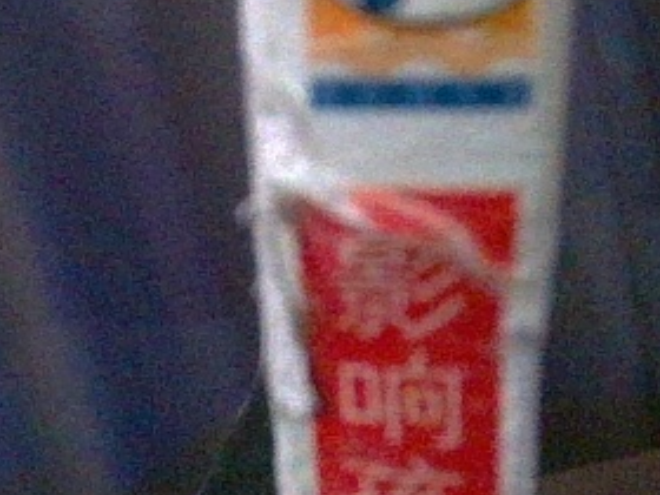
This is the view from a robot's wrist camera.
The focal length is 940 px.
[INFO] measured depth of the spot at pixel (637, 196): 45.8 cm
[INFO] real distance the spot at pixel (614, 493) to the spot at pixel (107, 12): 32.4 cm
[INFO] more distant of the spot at pixel (1, 354) / the spot at pixel (472, 95): The spot at pixel (1, 354)
